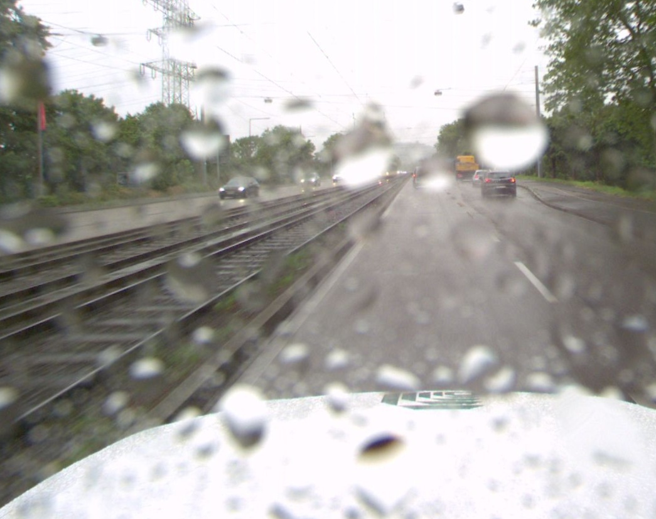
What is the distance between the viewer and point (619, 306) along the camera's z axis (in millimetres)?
6574

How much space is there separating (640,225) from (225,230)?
1302cm

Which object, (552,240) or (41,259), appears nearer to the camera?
(552,240)

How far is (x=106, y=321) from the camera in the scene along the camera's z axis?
8014 mm

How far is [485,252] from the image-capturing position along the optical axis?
1154 centimetres

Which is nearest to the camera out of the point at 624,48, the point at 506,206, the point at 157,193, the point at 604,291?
the point at 604,291

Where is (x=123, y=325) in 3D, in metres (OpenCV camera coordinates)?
(-2.35, 0.71, 7.98)

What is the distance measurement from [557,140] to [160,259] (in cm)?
3611

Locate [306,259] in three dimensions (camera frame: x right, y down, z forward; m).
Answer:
(-0.31, -0.03, 11.81)

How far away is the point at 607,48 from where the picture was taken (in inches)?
803

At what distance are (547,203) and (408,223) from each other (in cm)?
1015

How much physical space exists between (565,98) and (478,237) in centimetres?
1090

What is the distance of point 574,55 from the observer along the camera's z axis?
20.0 m

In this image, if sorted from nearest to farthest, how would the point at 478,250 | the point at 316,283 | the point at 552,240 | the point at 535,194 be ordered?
the point at 316,283 < the point at 478,250 < the point at 552,240 < the point at 535,194

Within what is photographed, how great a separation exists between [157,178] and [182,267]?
1650 inches

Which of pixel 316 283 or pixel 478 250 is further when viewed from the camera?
pixel 478 250

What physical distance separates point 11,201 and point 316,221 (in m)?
27.5

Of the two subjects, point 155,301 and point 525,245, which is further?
point 525,245

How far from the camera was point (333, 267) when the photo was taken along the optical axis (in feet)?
33.0

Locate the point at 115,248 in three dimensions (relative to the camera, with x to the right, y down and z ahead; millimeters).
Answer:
(-5127, -378, 16342)

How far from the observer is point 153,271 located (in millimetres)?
11098

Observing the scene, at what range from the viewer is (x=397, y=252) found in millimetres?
12056

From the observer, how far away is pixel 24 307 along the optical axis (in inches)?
368
